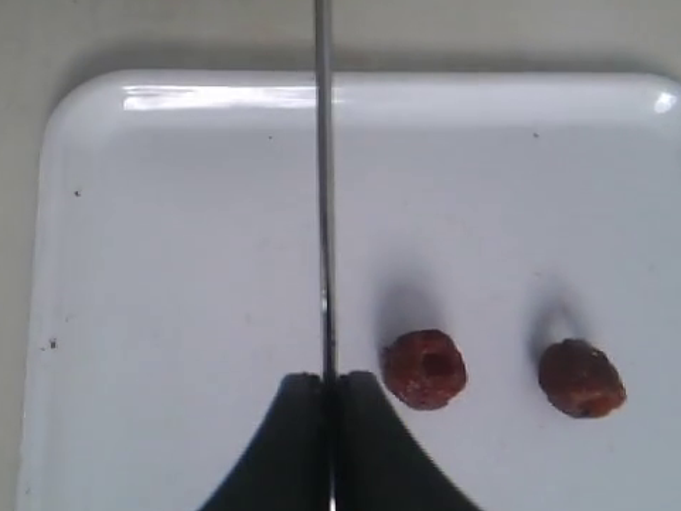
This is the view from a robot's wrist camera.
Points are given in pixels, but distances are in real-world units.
<question>Give an estimate of the distance between pixel (x=458, y=237) and pixel (x=186, y=333). A rough figure will do.</question>
<answer>approximately 104 millimeters</answer>
<question>More than 600 millimeters between the camera and pixel (x=547, y=292)? True or false?</question>
<answer>false</answer>
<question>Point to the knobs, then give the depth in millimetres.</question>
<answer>no knobs in view</answer>
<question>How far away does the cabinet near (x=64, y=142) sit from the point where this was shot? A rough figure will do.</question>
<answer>not in this picture</answer>
<question>Is there a white tray in view? True or false?</question>
<answer>true</answer>
<question>Compute the depth of the metal skewer near (x=322, y=132) in camera coordinates. A rough figure will do.</question>
<answer>approximately 265 millimeters</answer>
